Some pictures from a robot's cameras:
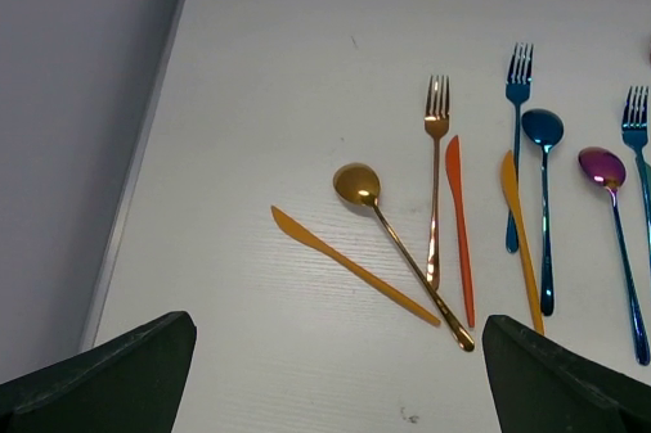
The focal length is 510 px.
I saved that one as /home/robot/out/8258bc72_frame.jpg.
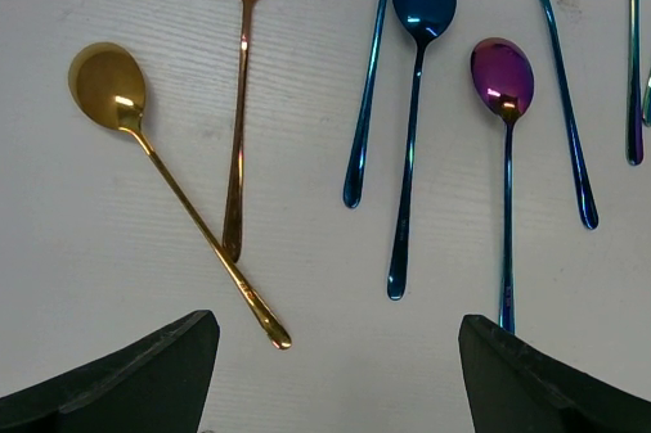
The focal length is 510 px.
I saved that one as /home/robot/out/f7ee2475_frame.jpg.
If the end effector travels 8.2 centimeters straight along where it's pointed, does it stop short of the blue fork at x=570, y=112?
Yes.
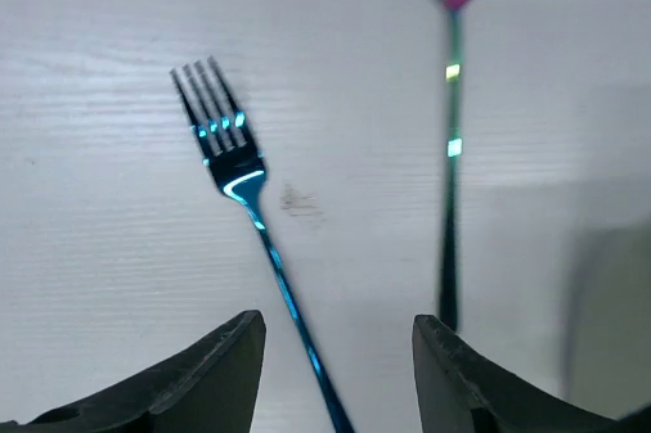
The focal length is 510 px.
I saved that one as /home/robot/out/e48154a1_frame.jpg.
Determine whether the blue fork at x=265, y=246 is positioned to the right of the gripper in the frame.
No.
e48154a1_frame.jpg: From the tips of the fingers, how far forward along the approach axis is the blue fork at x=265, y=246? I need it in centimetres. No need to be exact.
~7 centimeters.
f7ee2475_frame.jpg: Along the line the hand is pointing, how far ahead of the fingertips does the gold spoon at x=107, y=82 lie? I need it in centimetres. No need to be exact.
~17 centimeters.
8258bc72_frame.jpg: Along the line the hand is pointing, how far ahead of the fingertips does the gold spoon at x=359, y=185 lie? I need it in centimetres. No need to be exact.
~27 centimeters.
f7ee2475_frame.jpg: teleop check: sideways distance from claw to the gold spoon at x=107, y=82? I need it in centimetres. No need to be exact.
Left 13 centimeters.
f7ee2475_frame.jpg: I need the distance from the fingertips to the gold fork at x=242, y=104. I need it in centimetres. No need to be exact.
~19 centimeters.
